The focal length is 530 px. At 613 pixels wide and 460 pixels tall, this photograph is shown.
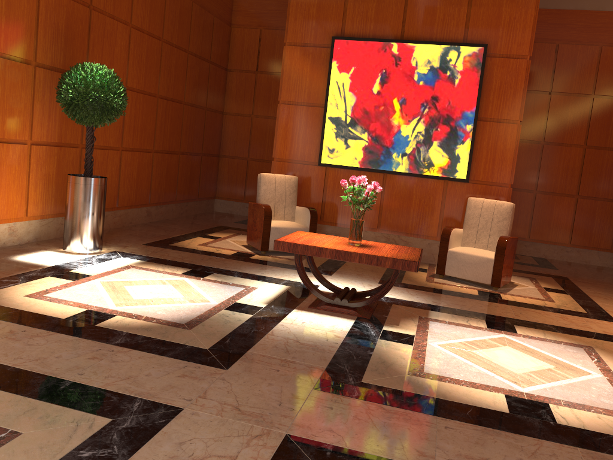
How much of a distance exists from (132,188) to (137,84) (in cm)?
142

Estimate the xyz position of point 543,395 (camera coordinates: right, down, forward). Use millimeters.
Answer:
(1396, 1095, 3121)

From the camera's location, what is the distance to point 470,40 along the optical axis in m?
6.73

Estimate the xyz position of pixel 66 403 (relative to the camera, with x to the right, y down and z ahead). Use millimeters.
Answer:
(-1100, 891, 2429)

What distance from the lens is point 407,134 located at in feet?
22.8

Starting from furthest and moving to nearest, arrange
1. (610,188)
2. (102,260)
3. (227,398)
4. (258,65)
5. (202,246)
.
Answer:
(258,65) → (610,188) → (202,246) → (102,260) → (227,398)

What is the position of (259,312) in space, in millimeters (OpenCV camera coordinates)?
(-364, 806, 4105)

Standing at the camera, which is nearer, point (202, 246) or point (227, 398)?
point (227, 398)

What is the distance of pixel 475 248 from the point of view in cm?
614

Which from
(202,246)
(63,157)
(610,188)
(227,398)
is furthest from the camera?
(610,188)

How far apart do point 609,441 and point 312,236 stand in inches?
107

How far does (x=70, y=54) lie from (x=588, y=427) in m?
5.88

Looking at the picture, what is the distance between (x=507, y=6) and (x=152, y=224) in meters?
5.64

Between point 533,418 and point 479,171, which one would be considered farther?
point 479,171

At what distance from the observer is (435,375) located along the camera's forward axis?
3242 mm

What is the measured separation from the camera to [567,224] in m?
8.60

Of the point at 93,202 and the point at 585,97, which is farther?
the point at 585,97

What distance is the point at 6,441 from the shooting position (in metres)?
2.09

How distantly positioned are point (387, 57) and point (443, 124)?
1.16 meters

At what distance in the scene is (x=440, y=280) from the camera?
6.06 metres

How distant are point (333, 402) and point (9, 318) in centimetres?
218

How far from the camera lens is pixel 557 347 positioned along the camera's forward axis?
406 cm

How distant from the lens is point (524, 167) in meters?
8.70
